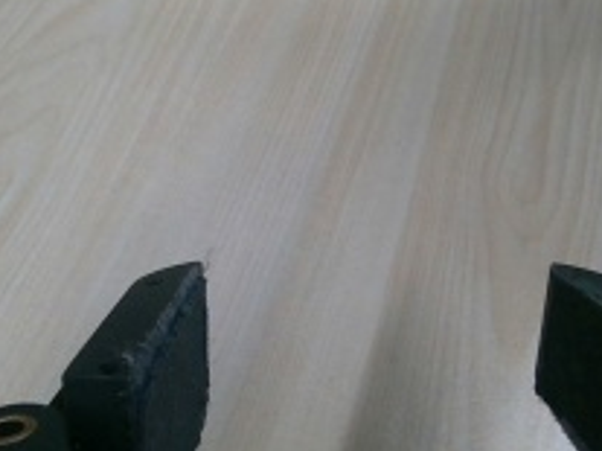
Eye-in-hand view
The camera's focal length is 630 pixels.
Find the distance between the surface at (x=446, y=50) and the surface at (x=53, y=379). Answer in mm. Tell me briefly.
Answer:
It's about 173 millimeters.
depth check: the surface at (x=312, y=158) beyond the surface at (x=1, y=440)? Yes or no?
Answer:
yes
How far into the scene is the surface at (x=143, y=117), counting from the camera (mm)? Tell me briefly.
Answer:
219 millimeters.
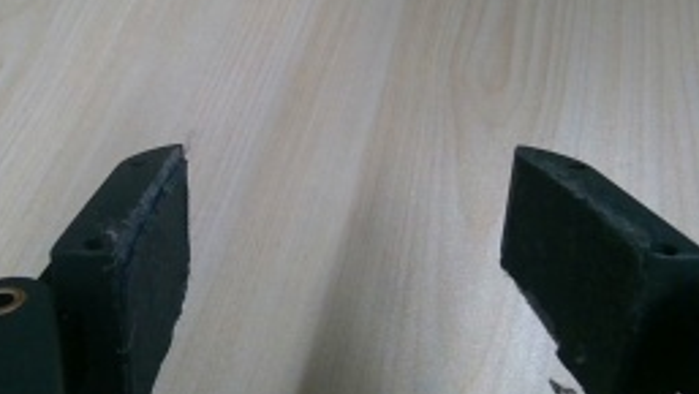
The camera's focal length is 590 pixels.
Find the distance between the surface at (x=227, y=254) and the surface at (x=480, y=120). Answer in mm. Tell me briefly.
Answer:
It's about 89 millimeters.
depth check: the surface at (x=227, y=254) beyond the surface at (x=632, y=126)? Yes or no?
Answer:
no
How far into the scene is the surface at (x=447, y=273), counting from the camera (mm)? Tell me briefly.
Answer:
165 millimeters.
